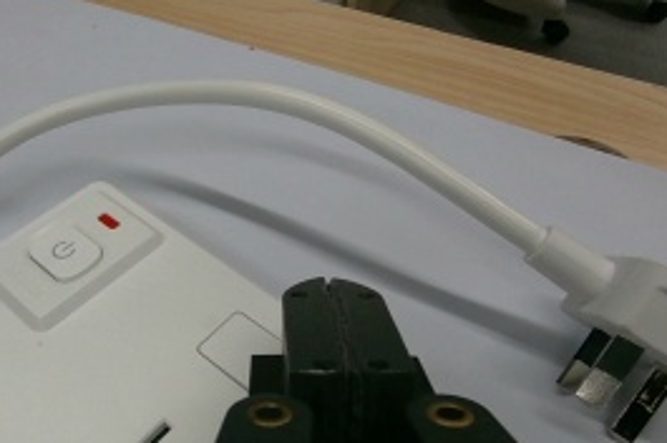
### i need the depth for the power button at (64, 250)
5.3 inches from the camera.

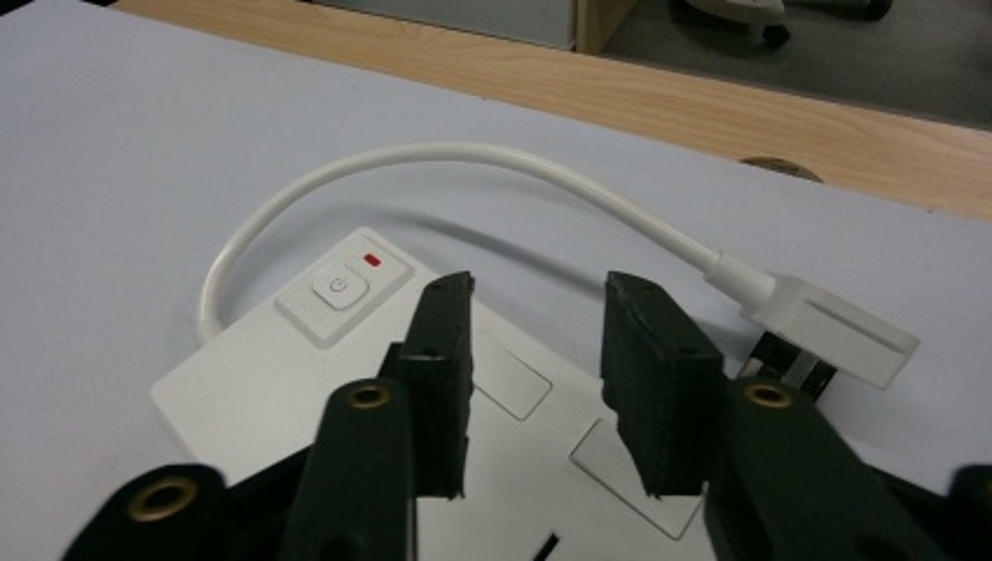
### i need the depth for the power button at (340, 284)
6.4 inches from the camera.

